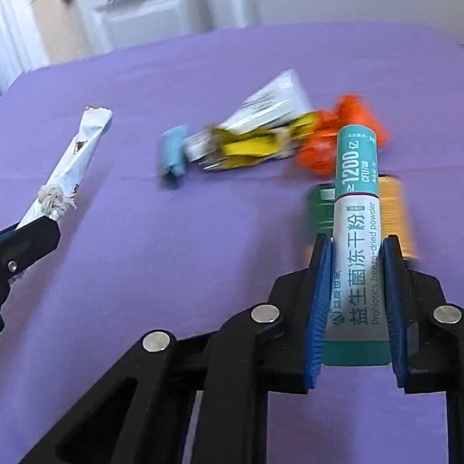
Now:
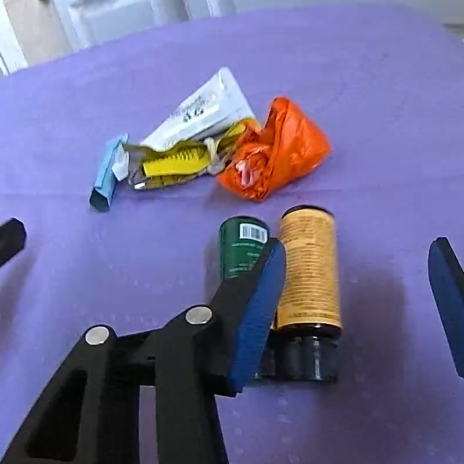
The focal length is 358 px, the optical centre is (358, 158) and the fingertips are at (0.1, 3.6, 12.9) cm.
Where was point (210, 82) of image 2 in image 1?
[276, 81]
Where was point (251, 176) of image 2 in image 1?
[327, 156]
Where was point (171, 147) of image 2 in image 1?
[245, 132]
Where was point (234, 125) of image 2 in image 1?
[300, 118]
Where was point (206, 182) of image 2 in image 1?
[276, 165]
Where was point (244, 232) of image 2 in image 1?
[328, 198]
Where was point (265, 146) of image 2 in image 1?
[337, 133]
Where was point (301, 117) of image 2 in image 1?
[369, 111]
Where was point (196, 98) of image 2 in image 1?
[263, 93]
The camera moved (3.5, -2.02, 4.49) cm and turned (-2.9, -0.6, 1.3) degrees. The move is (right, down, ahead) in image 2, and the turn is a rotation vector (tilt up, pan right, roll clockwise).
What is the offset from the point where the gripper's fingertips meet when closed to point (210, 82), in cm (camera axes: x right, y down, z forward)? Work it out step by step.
In image 1: (276, 81)
Lens distortion: too large to triangulate
Estimated depth ≈ 21.8 cm
Right of the camera ≈ -9.7 cm
Down from the camera ≈ -5.0 cm
From the fingertips = (right, down, depth) − fingertips = (-9.7, -5.0, 21.8) − (0.1, 3.6, 12.9) = (-9.8, -8.6, 8.9) cm
If I closed now, would that point be between the fingertips? no
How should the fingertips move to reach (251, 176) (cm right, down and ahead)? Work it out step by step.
In image 1: (327, 156)
Lens distortion: small
With the camera's turn undone = (327, 156) rotated by (2.9, 0.6, -1.3) degrees = (330, 139)
Shift in x = 330 − 251 = 79 px
Pixels from centre = 330 − 358 = -28 px
Depth = (focal length × move right − pixels from centre × move ahead) / shift = (358 × 3.5 − (-28) × 4.49) / 79 = (1253 − (-125.72)) / 79 = 1378.72 / 79 = 17.5 cm
Right of the camera ≈ -5.4 cm
Down from the camera ≈ 1.0 cm
From the fingertips = (right, down, depth) − fingertips = (-5.4, 1.0, 17.5) − (0.1, 3.6, 12.9) = (-5.5, -2.6, 4.6) cm
If I closed now, would that point be between the fingertips? no
